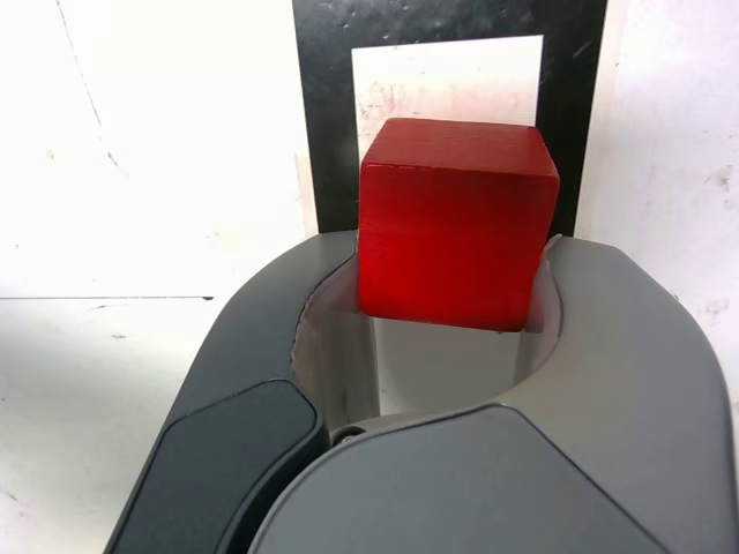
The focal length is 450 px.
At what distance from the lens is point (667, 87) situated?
145 millimetres

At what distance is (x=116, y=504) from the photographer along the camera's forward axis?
0.269m

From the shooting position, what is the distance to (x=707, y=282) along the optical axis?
0.174m

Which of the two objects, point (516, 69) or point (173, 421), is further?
point (516, 69)

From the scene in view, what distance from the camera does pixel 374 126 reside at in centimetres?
15.9

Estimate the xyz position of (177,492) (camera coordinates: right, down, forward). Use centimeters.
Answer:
(-2.6, 2.9, 6.1)

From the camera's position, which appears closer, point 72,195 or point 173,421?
point 173,421

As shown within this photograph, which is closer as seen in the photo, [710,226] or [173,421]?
[173,421]

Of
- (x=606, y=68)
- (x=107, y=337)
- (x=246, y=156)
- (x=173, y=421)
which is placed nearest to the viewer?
(x=173, y=421)

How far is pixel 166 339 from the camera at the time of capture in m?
0.209

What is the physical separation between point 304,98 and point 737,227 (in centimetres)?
16.4

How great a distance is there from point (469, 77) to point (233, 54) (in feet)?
0.261

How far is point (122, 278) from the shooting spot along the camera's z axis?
0.642ft

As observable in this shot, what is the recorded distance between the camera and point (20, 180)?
17.9 centimetres

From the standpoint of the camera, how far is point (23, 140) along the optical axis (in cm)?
17.1

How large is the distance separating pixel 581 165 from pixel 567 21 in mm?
47

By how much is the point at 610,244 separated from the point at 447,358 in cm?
8.0

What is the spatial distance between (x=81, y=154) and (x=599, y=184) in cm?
19.4

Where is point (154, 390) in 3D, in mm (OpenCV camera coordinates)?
(-106, 56, 224)

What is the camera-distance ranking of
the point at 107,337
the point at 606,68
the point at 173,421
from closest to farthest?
the point at 173,421
the point at 606,68
the point at 107,337

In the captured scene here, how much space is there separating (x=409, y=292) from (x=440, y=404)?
120 millimetres

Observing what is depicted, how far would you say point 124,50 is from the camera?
0.154m

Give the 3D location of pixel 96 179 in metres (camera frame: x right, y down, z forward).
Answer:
(-0.106, -0.039, 0.176)
